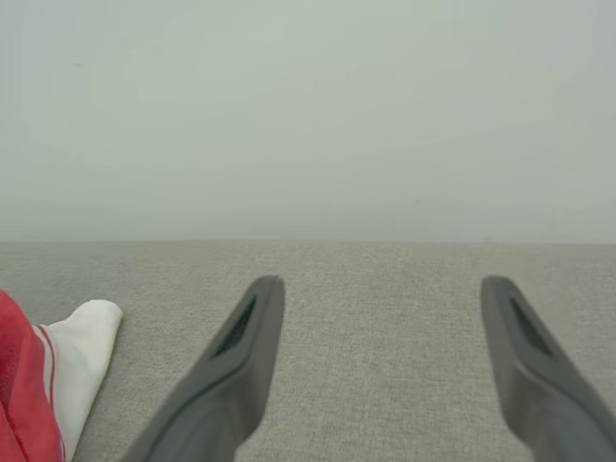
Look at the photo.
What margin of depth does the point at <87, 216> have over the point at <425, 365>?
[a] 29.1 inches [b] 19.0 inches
b
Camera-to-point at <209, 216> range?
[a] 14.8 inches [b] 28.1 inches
b
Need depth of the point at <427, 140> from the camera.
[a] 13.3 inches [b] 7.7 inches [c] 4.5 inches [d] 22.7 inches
d
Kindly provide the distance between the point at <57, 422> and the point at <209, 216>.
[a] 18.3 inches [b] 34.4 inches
a
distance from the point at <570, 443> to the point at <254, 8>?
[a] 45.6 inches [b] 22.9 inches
b
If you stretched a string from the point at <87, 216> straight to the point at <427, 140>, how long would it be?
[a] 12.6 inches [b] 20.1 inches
b
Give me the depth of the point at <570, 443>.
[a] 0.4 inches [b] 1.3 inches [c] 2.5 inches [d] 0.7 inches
c
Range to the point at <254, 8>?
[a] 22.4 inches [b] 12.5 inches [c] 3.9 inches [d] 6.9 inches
a
